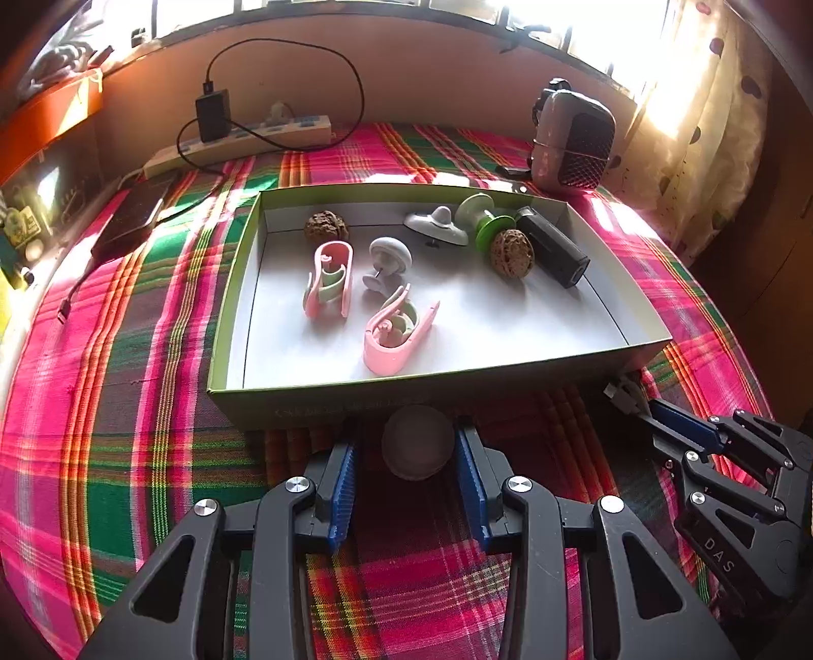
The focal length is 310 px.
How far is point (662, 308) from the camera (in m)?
0.218
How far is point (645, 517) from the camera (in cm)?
11.2
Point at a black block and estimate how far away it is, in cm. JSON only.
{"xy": [553, 246], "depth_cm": 19.3}
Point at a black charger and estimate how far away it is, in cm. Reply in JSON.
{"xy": [213, 116], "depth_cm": 25.2}
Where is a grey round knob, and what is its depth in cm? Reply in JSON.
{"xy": [417, 441], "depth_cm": 11.3}
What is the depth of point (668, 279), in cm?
25.8
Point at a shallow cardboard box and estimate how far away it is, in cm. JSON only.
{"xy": [325, 393], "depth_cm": 10.2}
